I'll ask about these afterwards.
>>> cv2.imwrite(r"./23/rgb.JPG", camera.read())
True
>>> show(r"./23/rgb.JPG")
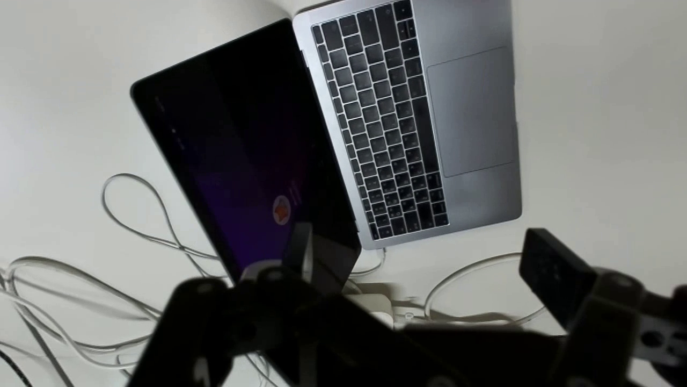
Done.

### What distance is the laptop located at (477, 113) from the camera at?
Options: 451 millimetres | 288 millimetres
451 millimetres

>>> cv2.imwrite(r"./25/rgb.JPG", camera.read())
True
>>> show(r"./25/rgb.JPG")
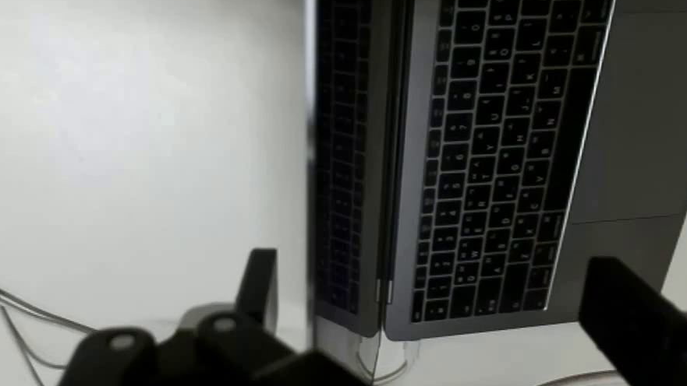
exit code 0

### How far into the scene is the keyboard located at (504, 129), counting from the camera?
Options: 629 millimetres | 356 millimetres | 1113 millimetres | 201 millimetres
356 millimetres

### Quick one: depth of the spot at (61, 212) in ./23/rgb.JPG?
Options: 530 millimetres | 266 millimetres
530 millimetres

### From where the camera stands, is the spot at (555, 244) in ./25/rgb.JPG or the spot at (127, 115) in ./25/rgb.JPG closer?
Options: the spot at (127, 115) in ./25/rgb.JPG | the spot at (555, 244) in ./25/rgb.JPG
the spot at (127, 115) in ./25/rgb.JPG

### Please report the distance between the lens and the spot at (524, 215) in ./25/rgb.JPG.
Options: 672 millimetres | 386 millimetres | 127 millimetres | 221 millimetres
386 millimetres

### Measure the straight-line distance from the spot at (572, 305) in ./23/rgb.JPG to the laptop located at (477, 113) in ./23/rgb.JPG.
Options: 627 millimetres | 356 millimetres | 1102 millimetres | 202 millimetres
356 millimetres

